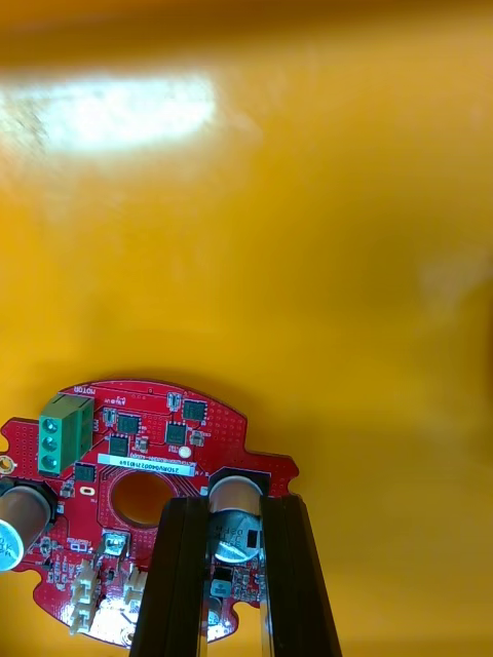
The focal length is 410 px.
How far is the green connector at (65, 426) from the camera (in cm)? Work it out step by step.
Real size: about 2.0 cm
Edges: (63, 470), (67, 396)
Apparent size = sqrt((67 - 63)^2 + (470 - 396)^2) = 74 px
Distance from the camera = focal length * real size / apparent size = 410 * 2.0 / 74 = 11.1 cm
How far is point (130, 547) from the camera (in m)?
0.122
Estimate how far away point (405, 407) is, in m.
0.125
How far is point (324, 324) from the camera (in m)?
0.116
